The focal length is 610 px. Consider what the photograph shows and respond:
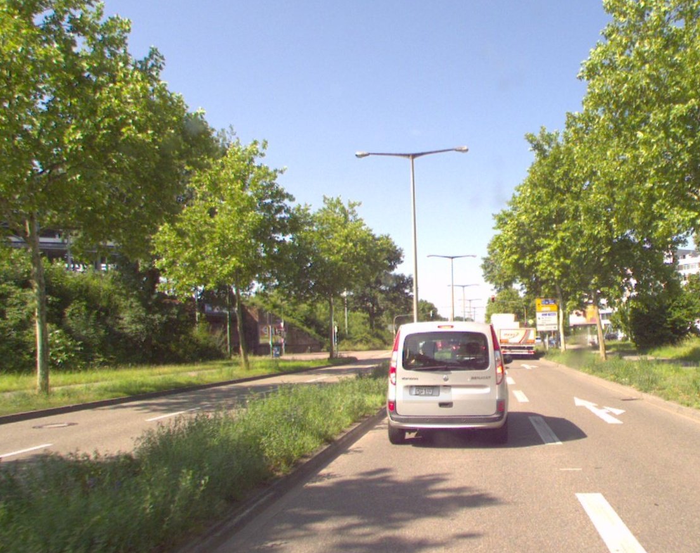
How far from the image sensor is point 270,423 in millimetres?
7790

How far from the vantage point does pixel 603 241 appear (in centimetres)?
2609

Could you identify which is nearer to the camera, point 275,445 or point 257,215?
point 275,445

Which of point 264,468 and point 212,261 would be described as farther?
point 212,261

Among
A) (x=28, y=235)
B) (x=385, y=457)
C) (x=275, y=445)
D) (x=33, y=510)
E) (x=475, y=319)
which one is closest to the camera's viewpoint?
(x=33, y=510)

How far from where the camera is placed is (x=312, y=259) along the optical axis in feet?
159

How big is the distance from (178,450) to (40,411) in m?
10.7

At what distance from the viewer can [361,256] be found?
49.8 metres

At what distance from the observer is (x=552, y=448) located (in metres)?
7.75

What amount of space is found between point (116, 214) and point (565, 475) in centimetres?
1900

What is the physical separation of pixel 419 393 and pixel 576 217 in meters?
24.8

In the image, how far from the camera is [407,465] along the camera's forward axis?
23.8 feet

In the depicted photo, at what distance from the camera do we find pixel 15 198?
18641mm

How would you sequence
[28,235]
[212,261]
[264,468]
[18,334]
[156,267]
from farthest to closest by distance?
[156,267], [18,334], [212,261], [28,235], [264,468]

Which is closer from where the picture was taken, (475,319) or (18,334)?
(475,319)

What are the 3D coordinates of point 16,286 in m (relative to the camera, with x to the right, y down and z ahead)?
(-18.95, 0.81, 40.21)

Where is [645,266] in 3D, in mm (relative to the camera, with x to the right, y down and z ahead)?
(14465, -540, 28079)

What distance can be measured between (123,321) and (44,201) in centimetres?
2492

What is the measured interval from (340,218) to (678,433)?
1634 inches

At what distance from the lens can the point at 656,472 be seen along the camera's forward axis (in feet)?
20.0

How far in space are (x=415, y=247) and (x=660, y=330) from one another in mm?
24682

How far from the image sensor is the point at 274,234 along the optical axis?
3414 centimetres

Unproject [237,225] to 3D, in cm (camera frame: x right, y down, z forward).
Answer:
(-470, -218, 2915)
